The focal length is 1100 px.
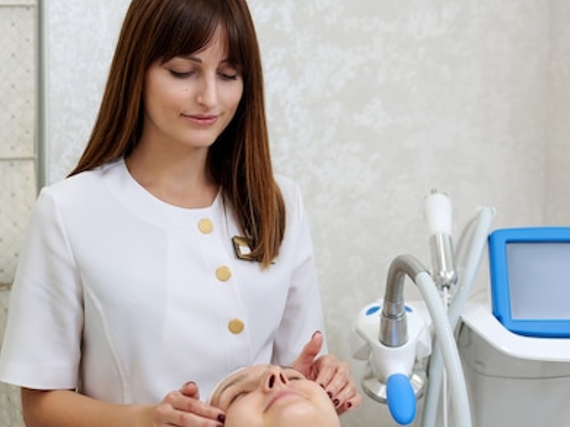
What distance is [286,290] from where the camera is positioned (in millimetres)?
1816

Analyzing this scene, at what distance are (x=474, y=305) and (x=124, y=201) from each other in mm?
679

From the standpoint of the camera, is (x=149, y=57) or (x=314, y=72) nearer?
(x=149, y=57)

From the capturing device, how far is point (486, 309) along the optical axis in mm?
1947

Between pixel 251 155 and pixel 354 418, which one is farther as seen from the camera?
pixel 354 418

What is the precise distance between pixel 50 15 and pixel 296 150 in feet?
2.17

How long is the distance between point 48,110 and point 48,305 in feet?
2.72

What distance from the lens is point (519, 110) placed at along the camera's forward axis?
2886mm

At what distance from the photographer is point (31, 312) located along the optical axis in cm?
164

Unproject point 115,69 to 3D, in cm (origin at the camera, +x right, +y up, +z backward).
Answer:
(-26, 22, -167)

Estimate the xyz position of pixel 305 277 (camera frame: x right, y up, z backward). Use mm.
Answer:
(35, -109, -1866)

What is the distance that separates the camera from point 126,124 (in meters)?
1.70

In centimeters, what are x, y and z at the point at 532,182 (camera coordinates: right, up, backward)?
(66, 8, -293)

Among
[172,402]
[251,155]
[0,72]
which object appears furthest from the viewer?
[0,72]

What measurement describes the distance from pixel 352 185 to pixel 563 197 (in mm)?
586

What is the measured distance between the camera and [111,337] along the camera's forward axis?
5.49 feet

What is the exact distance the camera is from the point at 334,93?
8.76 feet

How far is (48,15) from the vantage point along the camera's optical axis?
236 cm

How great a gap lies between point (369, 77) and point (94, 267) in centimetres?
124

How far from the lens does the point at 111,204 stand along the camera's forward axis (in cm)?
169

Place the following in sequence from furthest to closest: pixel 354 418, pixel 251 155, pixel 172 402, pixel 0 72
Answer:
pixel 354 418 → pixel 0 72 → pixel 251 155 → pixel 172 402

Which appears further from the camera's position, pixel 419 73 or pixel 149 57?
pixel 419 73

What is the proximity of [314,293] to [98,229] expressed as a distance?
0.41 metres
